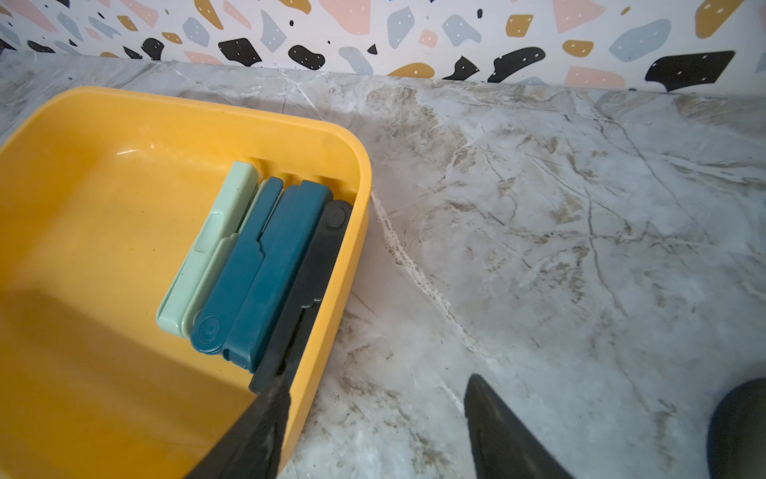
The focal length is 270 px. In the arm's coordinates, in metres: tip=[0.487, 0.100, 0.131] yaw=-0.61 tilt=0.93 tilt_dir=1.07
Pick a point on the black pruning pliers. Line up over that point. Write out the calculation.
Black pruning pliers: at (314, 268)
Going straight down, the gripper lands at: (400, 385)
Gap right in the picture ≈ -0.059 m
Gap up in the picture ≈ 0.072 m
Picture right, in the arm's axes = (cos(yaw), sin(yaw)) = (cos(-0.61), sin(-0.61)) = (0.820, -0.573)
Picture up, in the arm's axes = (-sin(yaw), cos(yaw)) = (0.573, 0.820)
Move = gap right * picture right + gap up * picture up = -0.059 * (0.820, -0.573) + 0.072 * (0.573, 0.820) = (-0.007, 0.093) m
New position = tip + move = (0.487, 0.100) + (-0.007, 0.093) = (0.480, 0.193) m
Distance to move = sqrt((-0.007)^2 + 0.093^2) = 0.093 m
Lined up already (within 0.02 m)? 0.093 >= 0.02, so no
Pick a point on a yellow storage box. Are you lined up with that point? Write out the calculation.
Yellow storage box: at (104, 207)
Going straight down, the gripper lands at: (400, 385)
Gap right in the picture ≈ -0.300 m
Gap up in the picture ≈ 0.149 m
Picture right, in the arm's axes = (cos(yaw), sin(yaw)) = (cos(-0.61), sin(-0.61)) = (0.820, -0.573)
Picture up, in the arm's axes = (-sin(yaw), cos(yaw)) = (0.573, 0.820)
Move = gap right * picture right + gap up * picture up = -0.300 * (0.820, -0.573) + 0.149 * (0.573, 0.820) = (-0.161, 0.294) m
New position = tip + move = (0.487, 0.100) + (-0.161, 0.294) = (0.326, 0.394) m
Distance to move = sqrt((-0.161)^2 + 0.294^2) = 0.335 m
Lined up (within 0.02 m)? 0.335 >= 0.02, so no
